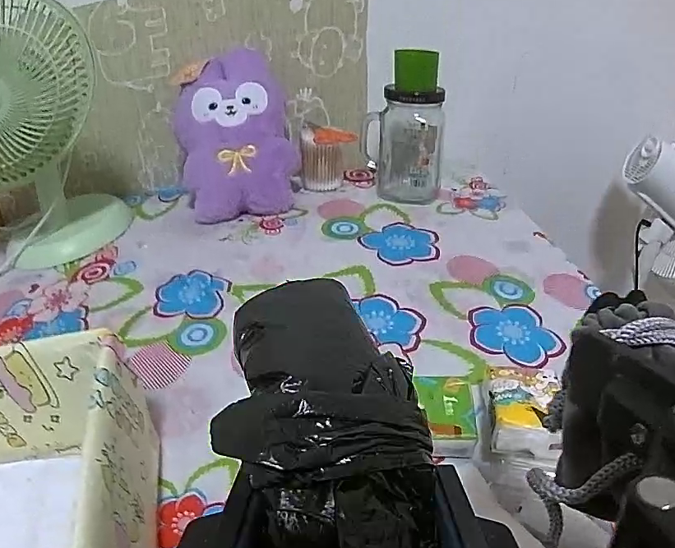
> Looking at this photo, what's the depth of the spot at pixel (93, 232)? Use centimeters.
55.1 centimeters
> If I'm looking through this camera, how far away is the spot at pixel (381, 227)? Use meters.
0.563 meters
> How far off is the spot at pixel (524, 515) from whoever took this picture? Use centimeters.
25.2 centimeters
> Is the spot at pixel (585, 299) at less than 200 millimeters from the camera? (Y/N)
N
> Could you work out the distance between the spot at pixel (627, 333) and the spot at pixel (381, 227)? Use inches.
17.9 inches
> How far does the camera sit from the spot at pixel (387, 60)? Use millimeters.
667 millimeters
